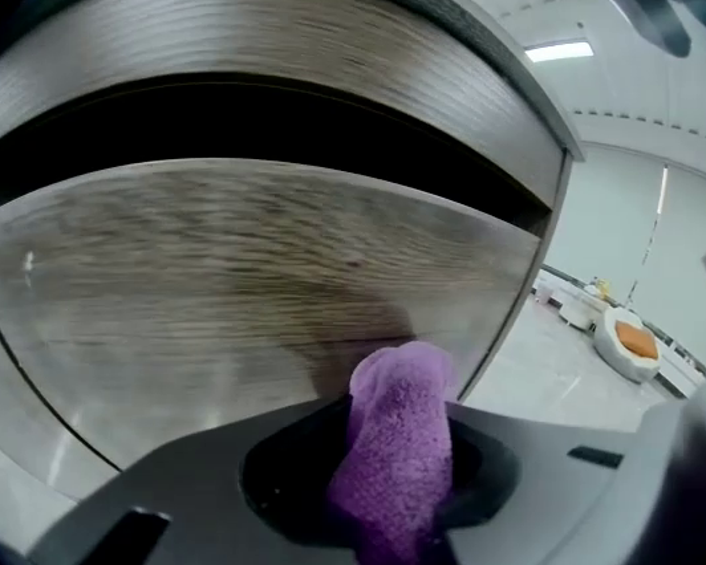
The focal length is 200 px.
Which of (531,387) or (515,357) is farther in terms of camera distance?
(515,357)

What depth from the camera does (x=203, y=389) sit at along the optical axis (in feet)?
0.258

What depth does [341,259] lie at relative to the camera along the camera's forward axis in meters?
0.074

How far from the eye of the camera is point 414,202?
0.272 feet

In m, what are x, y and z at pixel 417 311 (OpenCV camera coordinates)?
(0.036, 0.016, 0.108)

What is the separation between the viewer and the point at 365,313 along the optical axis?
0.088m

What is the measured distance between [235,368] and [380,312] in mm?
70

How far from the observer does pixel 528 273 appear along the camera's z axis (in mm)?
128

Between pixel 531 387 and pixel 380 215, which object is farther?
pixel 531 387

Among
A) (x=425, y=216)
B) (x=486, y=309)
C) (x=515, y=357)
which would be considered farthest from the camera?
(x=515, y=357)

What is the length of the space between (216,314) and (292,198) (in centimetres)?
5.1

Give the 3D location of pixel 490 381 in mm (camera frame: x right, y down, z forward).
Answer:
(682, 489, 797)

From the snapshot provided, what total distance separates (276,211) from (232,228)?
0.050ft

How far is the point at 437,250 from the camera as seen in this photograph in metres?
0.096

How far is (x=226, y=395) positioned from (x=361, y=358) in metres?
0.082

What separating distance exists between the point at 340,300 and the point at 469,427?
0.069m

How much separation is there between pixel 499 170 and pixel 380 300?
9.2 cm

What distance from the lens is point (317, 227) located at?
78 mm

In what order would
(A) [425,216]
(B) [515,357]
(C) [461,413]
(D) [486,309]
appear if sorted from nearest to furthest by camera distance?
1. (C) [461,413]
2. (A) [425,216]
3. (D) [486,309]
4. (B) [515,357]

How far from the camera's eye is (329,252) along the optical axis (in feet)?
0.232

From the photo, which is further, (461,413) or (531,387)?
(531,387)

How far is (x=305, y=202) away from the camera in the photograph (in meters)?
0.072

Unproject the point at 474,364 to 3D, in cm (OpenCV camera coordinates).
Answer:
(11.1, 7.4, 15.5)
